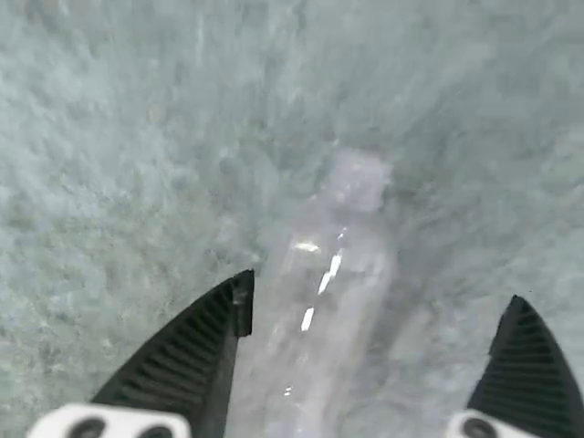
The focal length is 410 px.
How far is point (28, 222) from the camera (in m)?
0.147
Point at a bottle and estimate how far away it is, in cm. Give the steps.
Pixel: (323, 285)
Edge pixels: (259, 280), (373, 324)
Size in the image = √((373 − 259)² + (324 − 280)²) = 122 px
Physical size ≈ 5.1 cm
Distance from the camera = focal length × physical size / size in the image = 410 × 5.1 / 122 = 17.1 cm
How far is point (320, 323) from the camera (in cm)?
16.9
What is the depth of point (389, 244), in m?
0.159
